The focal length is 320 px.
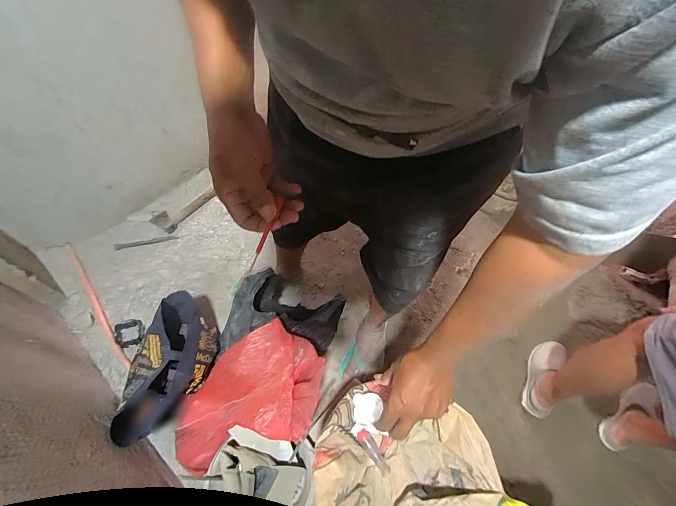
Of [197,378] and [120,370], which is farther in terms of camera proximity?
[120,370]

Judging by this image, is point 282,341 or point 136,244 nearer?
point 282,341

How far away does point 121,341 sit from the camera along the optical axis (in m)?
0.982

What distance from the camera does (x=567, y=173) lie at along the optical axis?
200 mm

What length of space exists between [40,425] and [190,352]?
0.949ft

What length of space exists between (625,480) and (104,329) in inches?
64.93

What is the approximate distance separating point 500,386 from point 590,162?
1034 mm

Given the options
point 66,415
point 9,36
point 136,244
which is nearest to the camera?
point 66,415

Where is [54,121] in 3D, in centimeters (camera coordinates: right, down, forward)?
(-73.2, -34.0, 82.5)

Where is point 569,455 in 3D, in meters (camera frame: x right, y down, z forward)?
(0.702, 0.614, 0.969)

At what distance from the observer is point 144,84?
100.4 centimetres

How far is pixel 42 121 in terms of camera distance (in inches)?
31.69

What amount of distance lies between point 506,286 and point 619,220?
0.121 m

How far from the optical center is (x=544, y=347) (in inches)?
41.43

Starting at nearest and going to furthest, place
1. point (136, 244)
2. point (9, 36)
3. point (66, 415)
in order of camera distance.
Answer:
point (66, 415) < point (9, 36) < point (136, 244)

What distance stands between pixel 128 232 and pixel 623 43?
1.415 meters

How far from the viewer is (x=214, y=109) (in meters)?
0.345

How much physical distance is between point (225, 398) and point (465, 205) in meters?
0.652

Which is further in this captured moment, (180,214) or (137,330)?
(180,214)

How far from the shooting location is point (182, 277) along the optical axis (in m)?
1.133

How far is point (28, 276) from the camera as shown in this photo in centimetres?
92.3

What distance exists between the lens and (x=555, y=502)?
868 millimetres

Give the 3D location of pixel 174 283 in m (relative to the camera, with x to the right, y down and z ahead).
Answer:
(-0.572, 0.106, 1.117)
